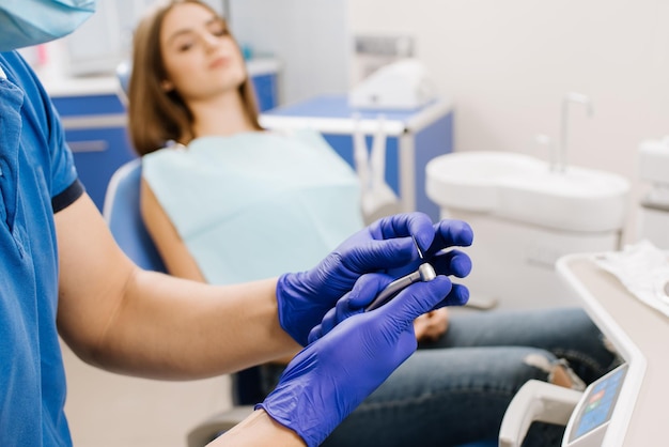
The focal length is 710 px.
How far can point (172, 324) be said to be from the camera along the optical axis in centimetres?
100

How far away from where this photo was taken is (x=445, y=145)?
2.72 meters

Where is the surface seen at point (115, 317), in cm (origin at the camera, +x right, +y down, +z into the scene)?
(-31, 13, 101)

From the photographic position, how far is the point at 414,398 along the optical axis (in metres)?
1.21

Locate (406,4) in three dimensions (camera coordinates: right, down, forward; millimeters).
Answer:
(277, -838, 2717)

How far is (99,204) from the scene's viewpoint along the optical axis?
329cm

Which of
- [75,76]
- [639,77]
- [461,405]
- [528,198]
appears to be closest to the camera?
[461,405]

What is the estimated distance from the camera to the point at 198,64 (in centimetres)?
184

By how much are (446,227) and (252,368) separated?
2.07 feet

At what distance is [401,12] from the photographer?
273 cm

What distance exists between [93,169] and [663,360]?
289 centimetres

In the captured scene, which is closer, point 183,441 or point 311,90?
point 183,441

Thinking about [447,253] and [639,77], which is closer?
[447,253]

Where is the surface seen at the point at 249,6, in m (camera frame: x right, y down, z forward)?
(-0.44, -1.12, 3.68)

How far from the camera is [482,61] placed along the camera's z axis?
8.59 ft

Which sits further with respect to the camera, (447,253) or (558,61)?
(558,61)

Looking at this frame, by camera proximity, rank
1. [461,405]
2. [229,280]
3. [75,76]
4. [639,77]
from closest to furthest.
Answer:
[461,405]
[229,280]
[639,77]
[75,76]

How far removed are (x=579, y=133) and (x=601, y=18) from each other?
14.9 inches

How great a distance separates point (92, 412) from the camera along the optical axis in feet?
7.84

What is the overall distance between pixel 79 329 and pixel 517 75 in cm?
198

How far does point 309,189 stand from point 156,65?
0.52 meters

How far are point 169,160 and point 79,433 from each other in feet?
3.59

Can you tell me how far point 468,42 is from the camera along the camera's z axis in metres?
2.63
